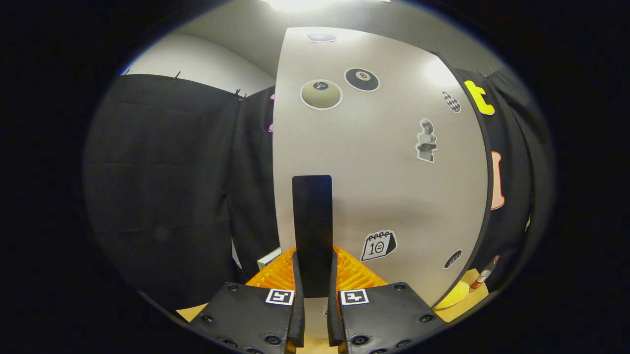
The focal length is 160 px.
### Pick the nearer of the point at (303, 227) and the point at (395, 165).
point at (303, 227)

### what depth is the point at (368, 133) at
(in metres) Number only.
0.159

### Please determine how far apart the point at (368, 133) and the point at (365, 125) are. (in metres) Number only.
0.011

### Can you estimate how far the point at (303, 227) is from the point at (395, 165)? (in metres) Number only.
0.119

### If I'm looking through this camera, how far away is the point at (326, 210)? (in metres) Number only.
0.126

